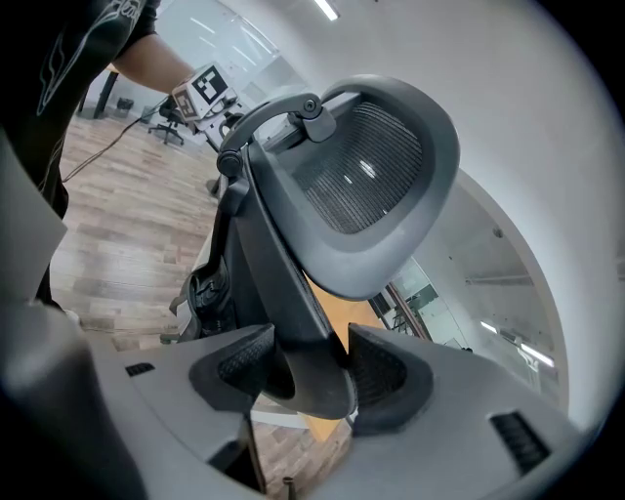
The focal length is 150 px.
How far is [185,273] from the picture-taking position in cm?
104.5
